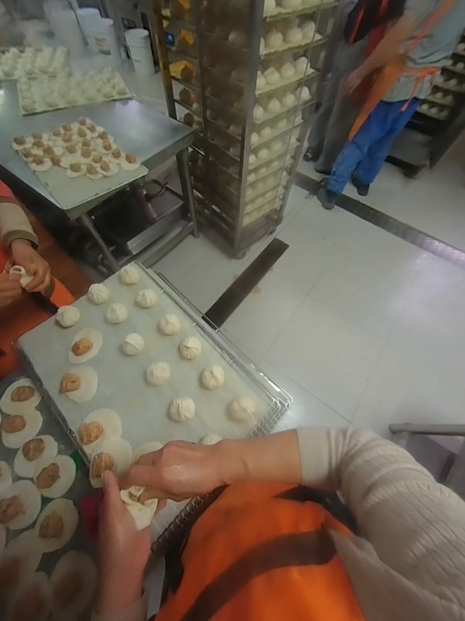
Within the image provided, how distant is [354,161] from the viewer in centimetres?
168.1

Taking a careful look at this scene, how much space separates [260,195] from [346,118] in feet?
3.544

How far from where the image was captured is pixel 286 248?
1.779 metres

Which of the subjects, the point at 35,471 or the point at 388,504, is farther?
the point at 35,471

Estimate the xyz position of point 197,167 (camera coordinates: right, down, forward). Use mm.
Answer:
(-216, -887, 1423)

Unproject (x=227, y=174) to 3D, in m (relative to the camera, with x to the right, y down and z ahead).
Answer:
(-0.027, -0.770, 1.299)

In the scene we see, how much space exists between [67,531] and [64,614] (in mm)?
125

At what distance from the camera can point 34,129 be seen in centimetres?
107.2

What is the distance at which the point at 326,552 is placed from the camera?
22.2 centimetres

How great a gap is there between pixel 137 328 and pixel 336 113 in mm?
2271

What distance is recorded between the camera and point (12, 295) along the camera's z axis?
54.5 centimetres

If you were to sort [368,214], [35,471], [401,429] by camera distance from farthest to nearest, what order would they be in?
[368,214] > [401,429] > [35,471]

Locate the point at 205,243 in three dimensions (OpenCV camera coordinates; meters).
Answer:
(-0.218, -0.537, 1.832)

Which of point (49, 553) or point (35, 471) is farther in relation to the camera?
point (35, 471)

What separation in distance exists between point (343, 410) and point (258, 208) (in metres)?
1.372

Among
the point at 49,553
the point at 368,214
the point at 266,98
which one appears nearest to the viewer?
the point at 49,553

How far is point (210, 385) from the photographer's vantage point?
555 mm

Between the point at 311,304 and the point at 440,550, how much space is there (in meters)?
1.532

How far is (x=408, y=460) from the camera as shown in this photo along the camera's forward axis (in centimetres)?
27.2

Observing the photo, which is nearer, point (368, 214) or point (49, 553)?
point (49, 553)

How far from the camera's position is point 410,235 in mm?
1998

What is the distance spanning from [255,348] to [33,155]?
4.779 feet

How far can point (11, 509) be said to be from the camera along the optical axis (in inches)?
19.49
